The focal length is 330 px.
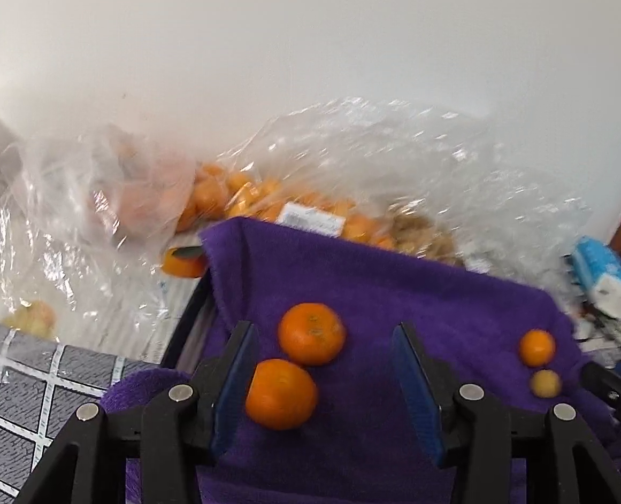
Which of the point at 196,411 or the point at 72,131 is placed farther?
the point at 72,131

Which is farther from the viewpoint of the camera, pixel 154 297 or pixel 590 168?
pixel 590 168

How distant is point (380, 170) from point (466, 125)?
0.338 feet

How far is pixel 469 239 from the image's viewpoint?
30.7cm

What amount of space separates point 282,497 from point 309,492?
0.04 meters

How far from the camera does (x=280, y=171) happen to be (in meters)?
0.31

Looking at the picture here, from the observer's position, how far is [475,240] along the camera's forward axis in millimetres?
307

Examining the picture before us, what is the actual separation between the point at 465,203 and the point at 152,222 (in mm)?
310

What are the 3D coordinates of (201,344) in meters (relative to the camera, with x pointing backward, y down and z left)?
(-0.184, 0.055, 0.065)

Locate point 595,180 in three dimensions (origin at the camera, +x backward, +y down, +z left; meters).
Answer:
(-0.391, -0.119, -0.479)

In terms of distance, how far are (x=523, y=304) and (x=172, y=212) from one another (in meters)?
0.33

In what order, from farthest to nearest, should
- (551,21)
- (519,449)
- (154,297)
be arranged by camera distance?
(551,21) → (154,297) → (519,449)

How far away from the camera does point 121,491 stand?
5.4 centimetres

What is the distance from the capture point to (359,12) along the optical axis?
277mm

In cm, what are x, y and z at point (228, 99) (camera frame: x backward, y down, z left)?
(-32.9, -16.8, 9.3)

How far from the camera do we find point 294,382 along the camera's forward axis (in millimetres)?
160

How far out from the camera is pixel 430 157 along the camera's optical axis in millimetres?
336

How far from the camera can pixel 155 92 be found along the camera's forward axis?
31.6 cm

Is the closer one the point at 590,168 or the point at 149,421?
the point at 149,421

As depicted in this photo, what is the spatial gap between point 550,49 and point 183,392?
50.1cm

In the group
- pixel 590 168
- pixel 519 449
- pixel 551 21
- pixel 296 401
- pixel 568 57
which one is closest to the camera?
pixel 519 449

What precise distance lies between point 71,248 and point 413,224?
310mm

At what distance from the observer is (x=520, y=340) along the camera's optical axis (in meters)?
0.25
